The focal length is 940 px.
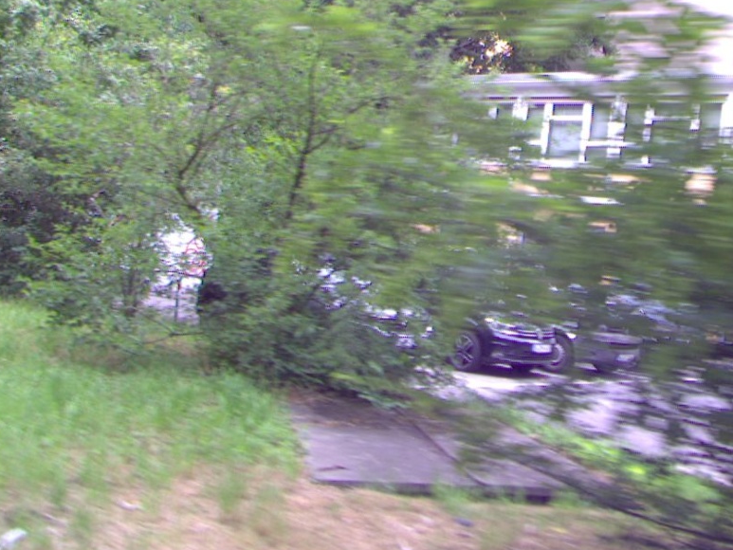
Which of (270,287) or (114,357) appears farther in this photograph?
(114,357)

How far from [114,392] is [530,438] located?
355 centimetres

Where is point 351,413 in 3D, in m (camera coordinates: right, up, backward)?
(-0.10, -1.13, -8.02)

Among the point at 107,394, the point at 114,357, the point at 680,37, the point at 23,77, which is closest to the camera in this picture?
the point at 680,37

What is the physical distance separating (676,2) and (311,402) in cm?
678

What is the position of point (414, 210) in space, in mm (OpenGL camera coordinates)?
(194, 238, -3562)

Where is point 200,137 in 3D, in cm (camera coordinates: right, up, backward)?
(-160, 132, -966)

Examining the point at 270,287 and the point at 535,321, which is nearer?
the point at 535,321

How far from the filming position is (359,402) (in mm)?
8888

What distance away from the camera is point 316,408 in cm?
828

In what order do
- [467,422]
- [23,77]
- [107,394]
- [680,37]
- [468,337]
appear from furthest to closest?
[23,77] → [467,422] → [107,394] → [468,337] → [680,37]

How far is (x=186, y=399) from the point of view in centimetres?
730

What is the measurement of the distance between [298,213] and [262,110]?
7.70ft

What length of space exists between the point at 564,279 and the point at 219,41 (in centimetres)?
786

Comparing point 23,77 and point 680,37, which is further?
point 23,77

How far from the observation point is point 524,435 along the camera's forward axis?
792 centimetres

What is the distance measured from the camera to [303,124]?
10857 mm

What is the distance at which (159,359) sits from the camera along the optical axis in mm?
9355

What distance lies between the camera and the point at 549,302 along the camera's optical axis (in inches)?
96.3

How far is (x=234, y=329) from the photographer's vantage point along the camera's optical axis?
9562mm

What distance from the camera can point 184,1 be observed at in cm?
887

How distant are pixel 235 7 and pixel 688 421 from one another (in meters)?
7.20

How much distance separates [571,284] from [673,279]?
367mm
